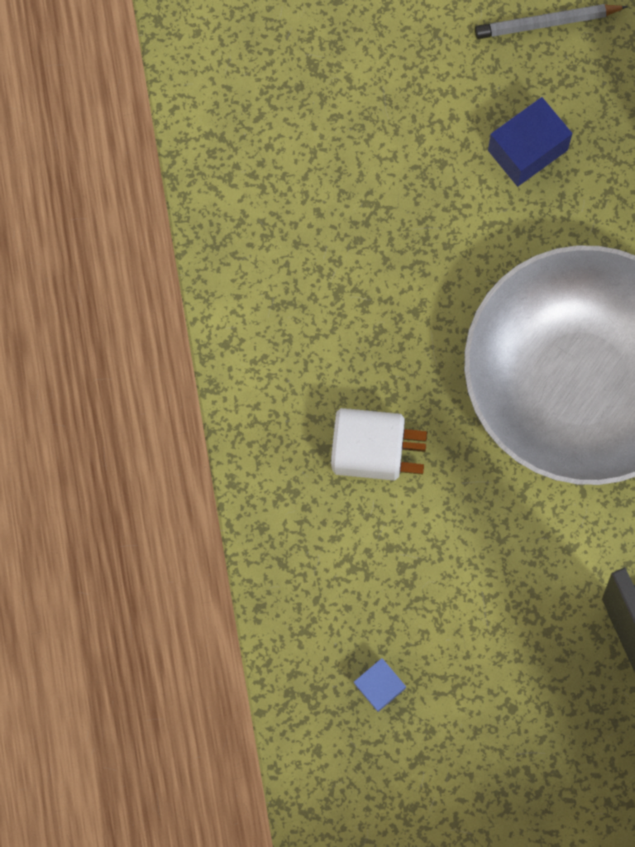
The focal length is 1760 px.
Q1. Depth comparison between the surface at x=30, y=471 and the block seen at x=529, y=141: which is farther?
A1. It's the surface at x=30, y=471.

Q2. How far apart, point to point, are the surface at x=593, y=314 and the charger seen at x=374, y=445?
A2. Best guess: 17.8 cm.

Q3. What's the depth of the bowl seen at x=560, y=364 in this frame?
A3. Somewhere near 117.1 cm.

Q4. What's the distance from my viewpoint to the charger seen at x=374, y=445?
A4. About 112.5 cm from the camera.

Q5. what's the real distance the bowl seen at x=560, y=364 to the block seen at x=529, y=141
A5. Close to 15.0 cm.

